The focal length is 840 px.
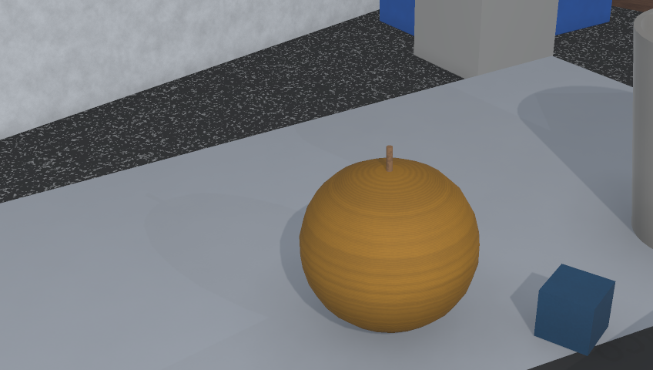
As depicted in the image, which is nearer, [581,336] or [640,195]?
[581,336]

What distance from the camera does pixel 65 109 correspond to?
111.36 inches

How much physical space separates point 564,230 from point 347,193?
14.2 cm

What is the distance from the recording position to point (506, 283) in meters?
0.373

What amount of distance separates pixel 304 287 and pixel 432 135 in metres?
0.172

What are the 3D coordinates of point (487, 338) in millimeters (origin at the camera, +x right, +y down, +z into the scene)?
(65, 62, 340)

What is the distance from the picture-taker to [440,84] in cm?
300.0

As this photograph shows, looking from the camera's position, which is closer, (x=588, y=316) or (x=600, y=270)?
(x=588, y=316)

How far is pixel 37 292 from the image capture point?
1.239 ft

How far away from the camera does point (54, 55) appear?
2.735 metres

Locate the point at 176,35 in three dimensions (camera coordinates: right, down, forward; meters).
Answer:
(-0.543, -0.540, 3.060)

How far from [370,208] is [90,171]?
2281 millimetres

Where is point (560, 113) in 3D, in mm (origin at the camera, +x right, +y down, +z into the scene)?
(148, -45, 533)

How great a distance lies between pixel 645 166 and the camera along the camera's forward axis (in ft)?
1.243

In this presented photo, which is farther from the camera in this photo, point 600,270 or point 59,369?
point 600,270

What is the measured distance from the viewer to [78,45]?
2.788 m

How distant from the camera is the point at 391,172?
0.325 meters

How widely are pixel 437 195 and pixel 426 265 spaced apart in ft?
0.091

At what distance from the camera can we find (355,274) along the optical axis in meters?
0.311

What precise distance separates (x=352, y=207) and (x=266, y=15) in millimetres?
3110

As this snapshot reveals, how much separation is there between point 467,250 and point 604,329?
69 mm
